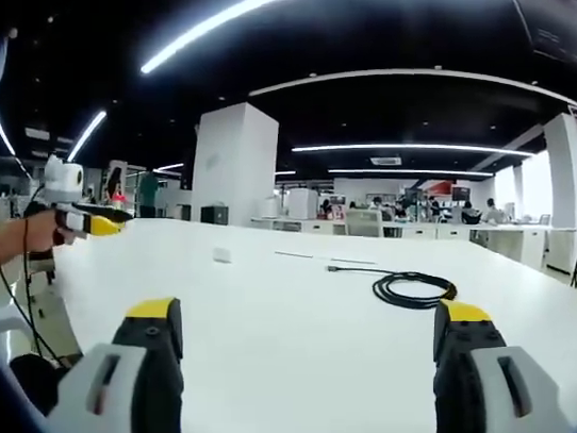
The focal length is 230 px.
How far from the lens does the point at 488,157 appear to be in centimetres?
398.5

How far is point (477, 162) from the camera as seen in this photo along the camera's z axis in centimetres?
432.9

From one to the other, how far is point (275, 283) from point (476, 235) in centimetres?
288.0

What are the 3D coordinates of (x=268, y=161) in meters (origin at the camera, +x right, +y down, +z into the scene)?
(-0.357, -0.980, 3.913)

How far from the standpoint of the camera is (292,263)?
0.561 metres

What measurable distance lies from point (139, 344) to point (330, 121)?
451.3cm

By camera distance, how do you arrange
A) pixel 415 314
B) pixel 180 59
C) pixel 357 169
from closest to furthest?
1. pixel 415 314
2. pixel 180 59
3. pixel 357 169

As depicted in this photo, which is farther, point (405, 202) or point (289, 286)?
point (405, 202)

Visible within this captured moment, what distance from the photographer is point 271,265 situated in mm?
531

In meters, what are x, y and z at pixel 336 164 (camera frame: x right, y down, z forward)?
(1.171, -1.268, 5.281)

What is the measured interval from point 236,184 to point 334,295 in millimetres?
3095

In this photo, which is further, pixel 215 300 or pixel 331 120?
pixel 331 120

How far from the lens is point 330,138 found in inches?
191.10

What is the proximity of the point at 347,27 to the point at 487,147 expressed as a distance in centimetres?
441.5

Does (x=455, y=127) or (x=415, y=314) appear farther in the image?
(x=455, y=127)

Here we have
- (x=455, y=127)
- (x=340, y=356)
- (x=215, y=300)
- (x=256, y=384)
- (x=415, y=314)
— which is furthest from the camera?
(x=455, y=127)

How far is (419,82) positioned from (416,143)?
2.190m

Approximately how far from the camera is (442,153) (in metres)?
4.438

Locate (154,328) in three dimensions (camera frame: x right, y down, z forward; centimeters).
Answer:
(-5.8, 4.8, 7.6)

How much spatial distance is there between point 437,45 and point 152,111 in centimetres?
468.7

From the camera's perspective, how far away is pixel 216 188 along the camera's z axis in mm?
3407

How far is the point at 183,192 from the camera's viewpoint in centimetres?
384.8

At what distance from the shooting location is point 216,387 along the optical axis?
127 mm
